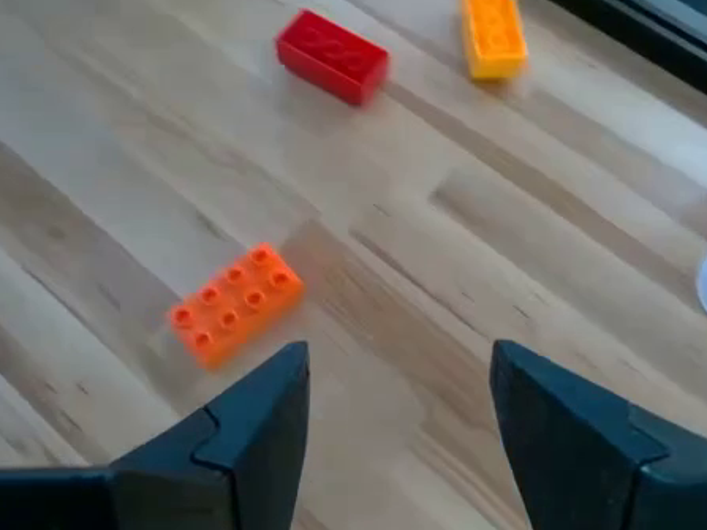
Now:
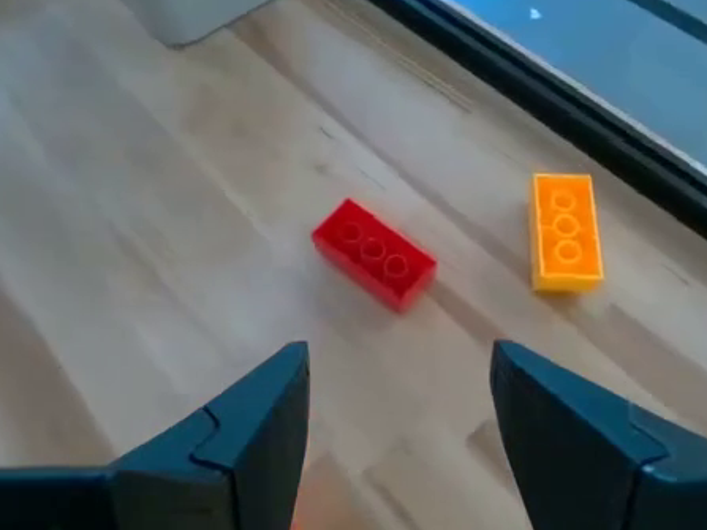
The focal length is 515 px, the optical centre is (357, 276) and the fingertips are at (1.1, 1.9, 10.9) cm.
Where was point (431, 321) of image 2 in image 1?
[388, 112]
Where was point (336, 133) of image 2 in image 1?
out of view
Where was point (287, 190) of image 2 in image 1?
[240, 14]
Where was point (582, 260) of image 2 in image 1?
[509, 45]
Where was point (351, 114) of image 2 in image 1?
out of view
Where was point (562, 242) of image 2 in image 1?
[491, 32]
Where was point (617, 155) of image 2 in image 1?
out of view
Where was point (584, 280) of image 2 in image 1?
[513, 60]
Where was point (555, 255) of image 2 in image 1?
[488, 42]
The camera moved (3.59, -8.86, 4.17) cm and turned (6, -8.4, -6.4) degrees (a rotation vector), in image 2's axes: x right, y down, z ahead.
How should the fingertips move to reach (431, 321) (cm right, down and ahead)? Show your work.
Same point in image 1: (388, 112)
Lens distortion: small
Corrected for the turn = (388, 112) rotated by (-6, 8.4, 6.4) degrees = (478, 175)
Shift in y = 175 - 321 = -146 px
Pixels from centre = 175 - 276 = -101 px
Depth = (focal length * move down - pixels from centre * move ahead) / shift = (515 * (-8.86) - (-101) * 4.17) / (-146) = (-4562.9 - (-421.17)) / (-146) = -4141.73 / (-146) = 28.4 cm
Right of the camera = (x - centre x) * depth / focal length = (431 - 357) * 28.4 / 515 = 4.1 cm
Down from the camera = (y - centre y) * depth / focal length = (321 - 276) * 28.4 / 515 = 2.5 cm
From the fingertips = (right, down, depth) - fingertips = (4.1, 2.5, 28.4) - (1.1, 1.9, 10.9) = (3.0, 0.6, 17.5) cm
Between the fingers? no
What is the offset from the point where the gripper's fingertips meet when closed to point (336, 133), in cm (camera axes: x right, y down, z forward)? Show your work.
Same point in image 1: out of view, so can't triangulate
Depth: about 33.9 cm
Right of the camera = (x - centre x) * depth / focal length = (336 - 357) * 33.9 / 515 = -1.4 cm
Down from the camera = (y - centre y) * depth / focal length = (133 - 276) * 33.9 / 515 = -9.4 cm
From the fingertips = (right, down, depth) - fingertips = (-1.4, -9.4, 33.9) - (1.1, 1.9, 10.9) = (-2.5, -11.3, 23.0) cm
Between the fingers? no
